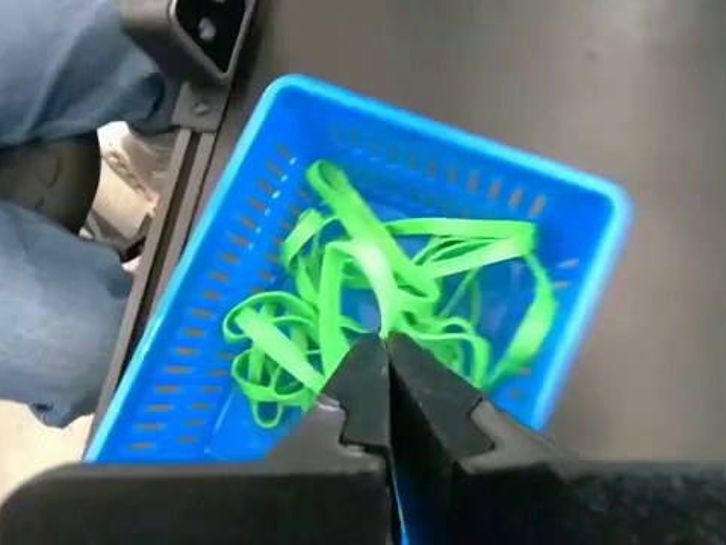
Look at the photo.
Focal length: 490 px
Input: Give me the range from the camera to the spot at pixel x=492, y=362. Report lengths in metres.
Output: 0.168
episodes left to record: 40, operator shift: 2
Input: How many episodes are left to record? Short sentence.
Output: There are 40 episodes left to record.
Input: Find the real distance, not the image one, between the blue basket located at x=217, y=259 and the spot at pixel x=492, y=362. Report lengths in metres.
Output: 0.099
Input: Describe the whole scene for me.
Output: A blue plastic basket with slotted sides sits on a dark surface, holding a tangle of flat bright green strips. Dark gripper jaws reach in from the bottom of the frame. On the left, past the edge of the surface, part of someone in jeans is visible.
Input: How far back from the lens is the blue basket located at x=217, y=259? Report lengths in metres.
Output: 0.163
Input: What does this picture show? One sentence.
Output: A dark gripper is poised over a blue plastic basket containing a tangle of green ribbon-like strips.
Input: Looking at this photo, what's the depth of the spot at pixel x=446, y=76? Report lengths in metres.
Output: 0.212
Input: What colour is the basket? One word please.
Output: Blue
